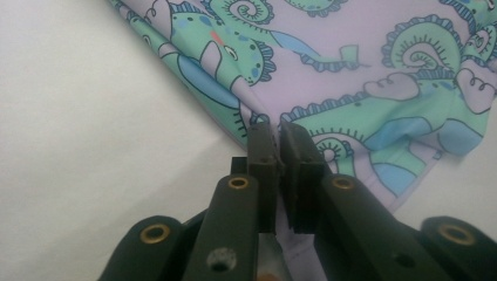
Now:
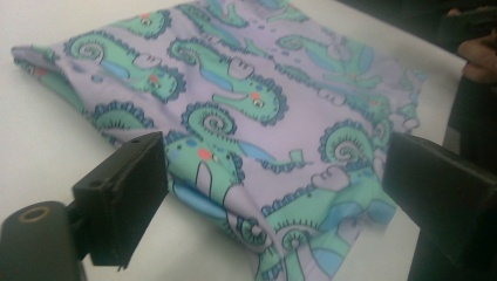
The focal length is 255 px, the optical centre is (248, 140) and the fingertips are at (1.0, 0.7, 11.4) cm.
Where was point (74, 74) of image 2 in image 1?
out of view
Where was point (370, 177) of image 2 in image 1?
[451, 90]
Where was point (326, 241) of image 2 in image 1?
[392, 156]
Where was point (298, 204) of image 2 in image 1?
[341, 112]
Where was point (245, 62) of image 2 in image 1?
out of view
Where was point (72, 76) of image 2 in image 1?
out of view
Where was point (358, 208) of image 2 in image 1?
[425, 126]
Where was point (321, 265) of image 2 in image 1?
[384, 181]
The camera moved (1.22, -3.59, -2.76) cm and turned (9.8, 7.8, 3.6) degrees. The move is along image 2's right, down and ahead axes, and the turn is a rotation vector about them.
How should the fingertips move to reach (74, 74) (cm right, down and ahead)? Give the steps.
In image 1: out of view, so can't triangulate
Depth ≈ 17.5 cm
Right of the camera ≈ -12.1 cm
Down from the camera ≈ -4.6 cm
From the fingertips = (right, down, depth) − fingertips = (-12.1, -4.6, 17.5) − (1.0, 0.7, 11.4) = (-13.1, -5.3, 6.1) cm
Between the fingers? no
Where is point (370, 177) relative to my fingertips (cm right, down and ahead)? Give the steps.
In image 1: (451, 90)
Lens distortion: small
Without the rotation = (451, 90) rotated by (-9.8, -7.8, -3.6) degrees = (394, 126)
Disparity in y = 126 − 177 = -51 px
Pixels from centre = 126 − 140 = -14 px
Depth = (focal length × move down − pixels from centre × move ahead) / disparity = (255 × (-3.59) − (-14) × (-2.76)) / (-51) = (-915.45 − 38.64) / (-51) = -954.09 / (-51) = 18.7 cm
Right of the camera = (x − centre x) × depth / focal length = (370 − 248) × 18.7 / 255 = 8.9 cm
Down from the camera = (y − centre y) × depth / focal length = (177 − 140) × 18.7 / 255 = 2.7 cm
From the fingertips = (right, down, depth) − fingertips = (8.9, 2.7, 18.7) − (1.0, 0.7, 11.4) = (7.9, 2.0, 7.3) cm
Between the fingers? no
